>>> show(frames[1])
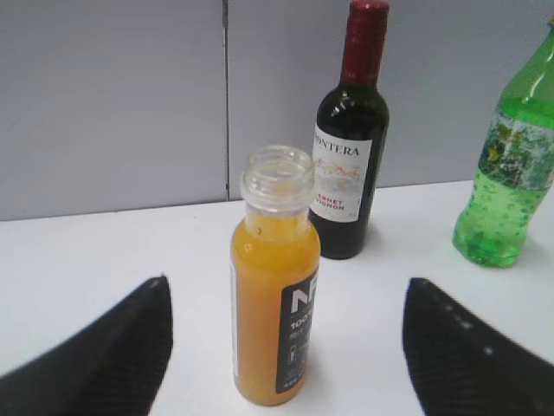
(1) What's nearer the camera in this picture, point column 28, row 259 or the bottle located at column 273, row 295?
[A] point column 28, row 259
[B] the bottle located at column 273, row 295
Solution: B
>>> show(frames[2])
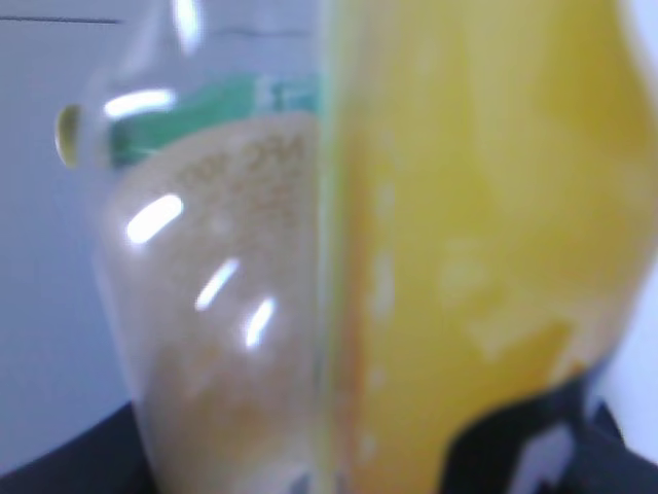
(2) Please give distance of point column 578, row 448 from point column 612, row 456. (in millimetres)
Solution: 4 mm.
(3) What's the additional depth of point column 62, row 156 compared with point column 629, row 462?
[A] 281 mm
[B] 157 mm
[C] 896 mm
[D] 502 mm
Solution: B
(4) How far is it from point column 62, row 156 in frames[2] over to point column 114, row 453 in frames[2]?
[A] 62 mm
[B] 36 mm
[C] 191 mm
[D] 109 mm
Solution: C
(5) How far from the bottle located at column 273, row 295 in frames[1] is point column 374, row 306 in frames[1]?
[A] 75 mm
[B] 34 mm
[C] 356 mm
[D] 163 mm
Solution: D
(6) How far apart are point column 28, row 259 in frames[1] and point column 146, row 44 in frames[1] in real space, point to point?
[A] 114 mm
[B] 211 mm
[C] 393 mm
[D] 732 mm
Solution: B
